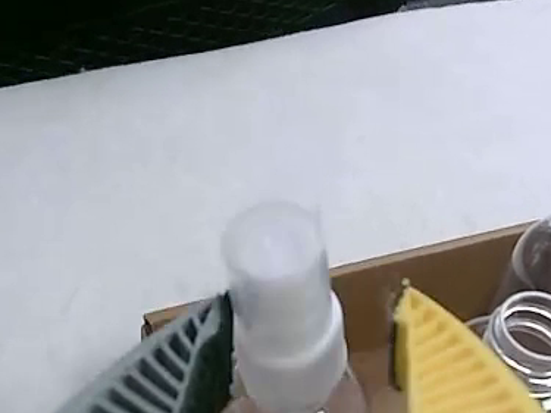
Looking through the camera, the surface at 409,278 is about 24 cm away.
Going straight from the surface at 140,382 to the surface at 65,121 covers 32 cm.
The surface at 256,94 lies at roughly 41 cm from the camera.
Measured from the camera, the closer of the surface at 140,382 and the surface at 105,38 is the surface at 140,382.
The distance from the camera to the surface at 256,81 is 42 cm.
